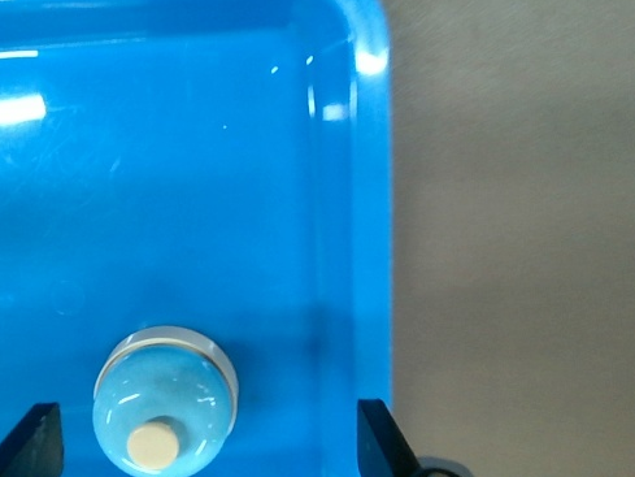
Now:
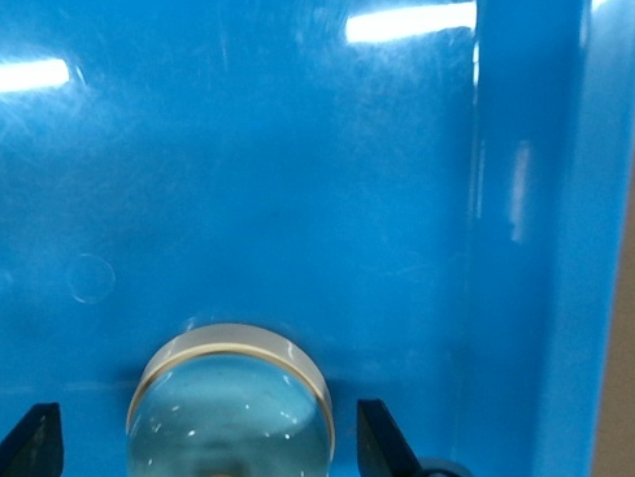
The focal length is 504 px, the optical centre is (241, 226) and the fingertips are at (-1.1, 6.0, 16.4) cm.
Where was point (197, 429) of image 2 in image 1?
[140, 394]
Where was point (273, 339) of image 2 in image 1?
[193, 336]
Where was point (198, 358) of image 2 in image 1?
[141, 348]
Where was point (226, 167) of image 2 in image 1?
[158, 209]
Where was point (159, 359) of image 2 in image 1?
[115, 352]
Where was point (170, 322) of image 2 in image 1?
[123, 326]
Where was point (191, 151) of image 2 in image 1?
[135, 196]
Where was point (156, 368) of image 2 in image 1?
[113, 357]
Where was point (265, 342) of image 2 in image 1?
[188, 337]
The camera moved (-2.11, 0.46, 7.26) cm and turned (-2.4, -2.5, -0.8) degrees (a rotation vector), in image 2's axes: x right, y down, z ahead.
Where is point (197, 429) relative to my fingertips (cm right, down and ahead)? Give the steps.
Match in image 1: (140, 394)
Lens distortion: small
Without the rotation = (140, 394) rotated by (2.4, 2.5, 0.8) degrees = (162, 368)
Shift in y = 368 - 429 = -61 px
Pixels from centre = 368 - 226 = 142 px
Depth = (focal length · move down - pixels from centre · move ahead) / shift = (504 · 0.46 - 142 · 7.26) / (-61) = (231.84 - 1030.92) / (-61) = -799.08 / (-61) = 13.1 cm
Right of the camera = (x - centre x) · depth / focal length = (197 - 241) · 13.1 / 504 = -1.1 cm
Down from the camera = (y - centre y) · depth / focal length = (429 - 226) · 13.1 / 504 = 5.3 cm
Offset = (right, down, depth) - fingertips = (-1.1, 5.3, 13.1) - (-1.1, 6.0, 16.4) = (0.0, -0.7, -3.3) cm
If I closed now, would that point be between the fingertips? maybe
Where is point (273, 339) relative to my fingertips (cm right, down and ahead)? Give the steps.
Match in image 1: (193, 336)
Lens distortion: small
Without the rotation = (193, 336) rotated by (2.4, 2.5, 0.8) degrees = (214, 313)
Shift in x = 214 - 273 = -59 px
Pixels from centre = 214 - 241 = -27 px
Depth = (focal length · move right - pixels from centre · move ahead) / shift = (504 · (-2.11) - (-27) · 7.26) / (-59) = (-1063.44 - (-196.02)) / (-59) = -867.42 / (-59) = 14.7 cm
Right of the camera = (x - centre x) · depth / focal length = (273 - 241) · 14.7 / 504 = 0.9 cm
Down from the camera = (y - centre y) · depth / focal length = (339 - 226) · 14.7 / 504 = 3.3 cm
Offset = (right, down, depth) - fingertips = (0.9, 3.3, 14.7) - (-1.1, 6.0, 16.4) = (2.0, -2.7, -1.7) cm
If I closed now, would that point be between the fingertips? no
